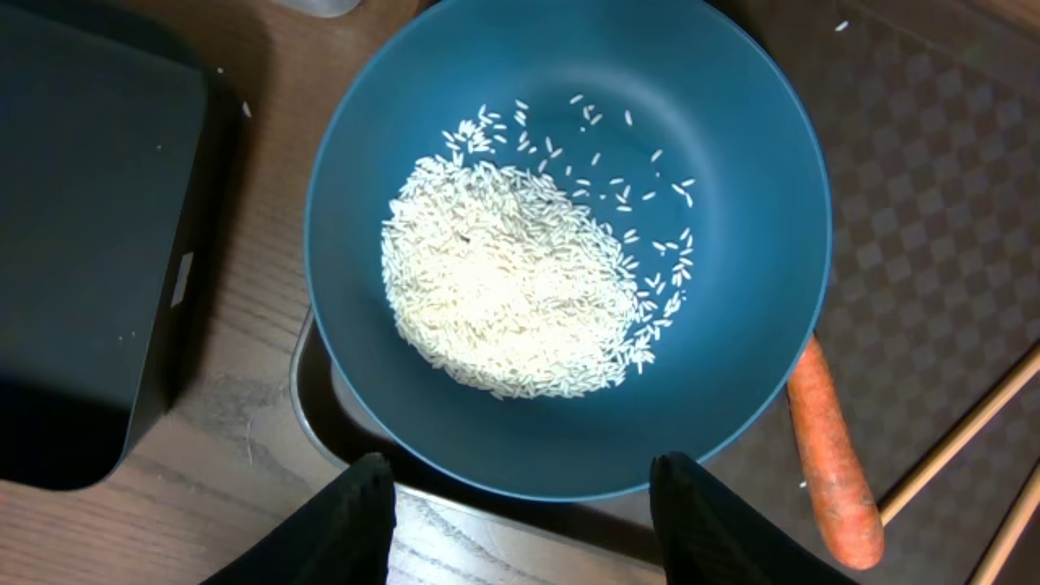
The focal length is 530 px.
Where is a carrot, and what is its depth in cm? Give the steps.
Location: (839, 489)
Endpoints: (803, 465), (851, 450)
Size in pixels = sqrt((851 - 803)**2 + (465 - 450)**2) = 50 px
Real size ~ 2.3 cm
Distance = focal length * real size / size in pixels = 530 * 2.3 / 50 = 24.4 cm
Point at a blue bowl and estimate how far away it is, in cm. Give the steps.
Location: (658, 59)
Endpoints: (306, 250), (829, 250)
Size in pixels = 829 - 306 = 523 px
Real size ~ 19.9 cm
Distance = focal length * real size / size in pixels = 530 * 19.9 / 523 = 20.2 cm
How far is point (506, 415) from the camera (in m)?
0.24
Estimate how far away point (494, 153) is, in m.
0.23
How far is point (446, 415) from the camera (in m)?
0.23
